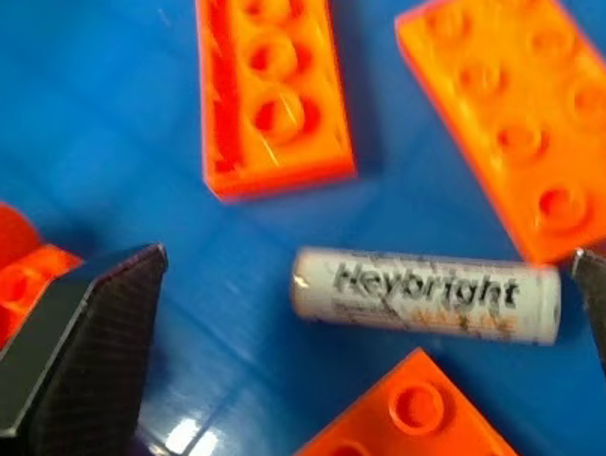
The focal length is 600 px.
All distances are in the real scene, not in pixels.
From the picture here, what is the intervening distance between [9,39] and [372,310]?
0.13 m

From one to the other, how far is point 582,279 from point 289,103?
68 mm

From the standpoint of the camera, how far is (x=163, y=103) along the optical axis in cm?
14.7

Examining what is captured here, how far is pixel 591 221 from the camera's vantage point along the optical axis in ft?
0.37

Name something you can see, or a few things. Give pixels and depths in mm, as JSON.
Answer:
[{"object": "battery", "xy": [424, 298], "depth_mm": 110}]

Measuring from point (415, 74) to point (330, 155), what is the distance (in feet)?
0.10

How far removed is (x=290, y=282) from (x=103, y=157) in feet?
0.20

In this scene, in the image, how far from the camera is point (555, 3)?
5.36 inches

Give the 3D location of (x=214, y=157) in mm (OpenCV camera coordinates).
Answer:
(-19, -15, 129)

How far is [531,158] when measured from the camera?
0.382 ft

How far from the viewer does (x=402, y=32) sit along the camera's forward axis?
0.13 m

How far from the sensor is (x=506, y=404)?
0.357 ft

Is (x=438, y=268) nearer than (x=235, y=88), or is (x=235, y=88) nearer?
(x=438, y=268)

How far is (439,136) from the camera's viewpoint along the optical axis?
130 millimetres

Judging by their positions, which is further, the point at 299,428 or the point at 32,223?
the point at 32,223

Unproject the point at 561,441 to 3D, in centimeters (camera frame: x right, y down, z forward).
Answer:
(4.6, 3.8, 10.6)

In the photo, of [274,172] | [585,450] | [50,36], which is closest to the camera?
[585,450]

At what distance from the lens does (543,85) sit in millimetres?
123
